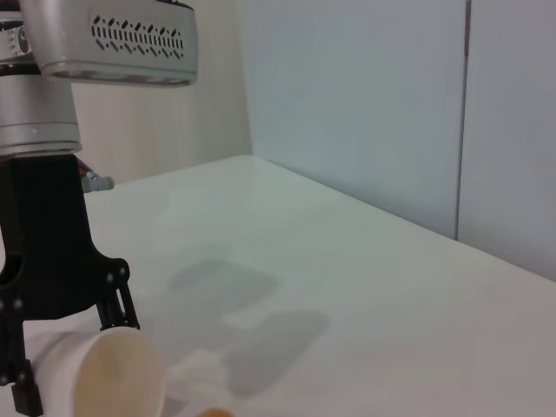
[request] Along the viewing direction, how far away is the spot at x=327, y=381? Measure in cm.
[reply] 35.2 cm
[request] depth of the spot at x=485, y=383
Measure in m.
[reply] 0.343 m
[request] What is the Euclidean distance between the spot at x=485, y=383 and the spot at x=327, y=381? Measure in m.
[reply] 0.102 m
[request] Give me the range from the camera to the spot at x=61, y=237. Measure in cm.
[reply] 26.8 cm
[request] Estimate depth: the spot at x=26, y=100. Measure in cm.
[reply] 25.3 cm
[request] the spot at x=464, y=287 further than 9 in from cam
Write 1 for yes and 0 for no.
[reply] 1
